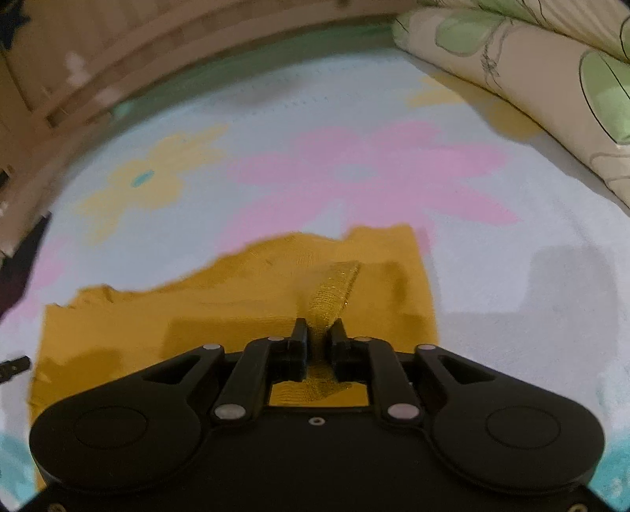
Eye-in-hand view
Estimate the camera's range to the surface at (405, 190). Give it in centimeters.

25.8

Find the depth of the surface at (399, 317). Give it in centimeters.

16.6

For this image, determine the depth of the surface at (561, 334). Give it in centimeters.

15.0

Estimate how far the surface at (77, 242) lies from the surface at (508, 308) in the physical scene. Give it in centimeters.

56.2

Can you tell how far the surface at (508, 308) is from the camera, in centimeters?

17.3

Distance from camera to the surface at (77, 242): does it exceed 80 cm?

no

